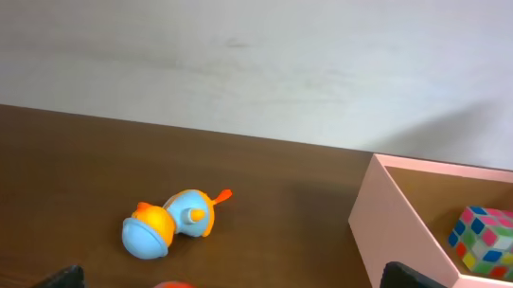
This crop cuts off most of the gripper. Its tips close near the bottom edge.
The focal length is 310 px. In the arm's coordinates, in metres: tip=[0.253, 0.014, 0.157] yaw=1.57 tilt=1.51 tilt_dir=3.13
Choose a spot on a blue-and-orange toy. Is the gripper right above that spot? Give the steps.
Blue-and-orange toy: pixel (185, 217)
Where the gripper would land: below the image
Offset right in the image ≈ -0.039 m
Offset up in the image ≈ 0.196 m
Image right, in the arm's axes = (cos(yaw), sin(yaw)) = (cos(1.57), sin(1.57)) = (0.001, 1.000)
Image up, in the arm's axes = (-sin(yaw), cos(yaw)) = (-1.000, 0.001)
Move = offset right × image right + offset up × image up = -0.039 × (0.001, 1.000) + 0.196 × (-1.000, 0.001) = (-0.196, -0.039) m
Target = tip + move = (0.253, 0.014) + (-0.196, -0.039) = (0.057, -0.025) m
Length of the move = √((-0.196)² + (-0.039)²) = 0.200 m
Lined up (within 0.02 m)? 0.200 ≥ 0.02, so no
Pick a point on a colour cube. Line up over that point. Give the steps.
Colour cube: pixel (494, 241)
Where the gripper would land: below the image
Offset right in the image ≈ 0.290 m
Offset up in the image ≈ 0.177 m
Image right, in the arm's axes = (cos(yaw), sin(yaw)) = (cos(1.57), sin(1.57)) = (0.001, 1.000)
Image up, in the arm's axes = (-sin(yaw), cos(yaw)) = (-1.000, 0.001)
Move = offset right × image right + offset up × image up = 0.290 × (0.001, 1.000) + 0.177 × (-1.000, 0.001) = (-0.177, 0.290) m
Target = tip + move = (0.253, 0.014) + (-0.177, 0.290) = (0.076, 0.304) m
Length of the move = √((-0.177)² + 0.290²) = 0.340 m
Lined up to begin with (within 0.02 m)? 0.340 ≥ 0.02, so no
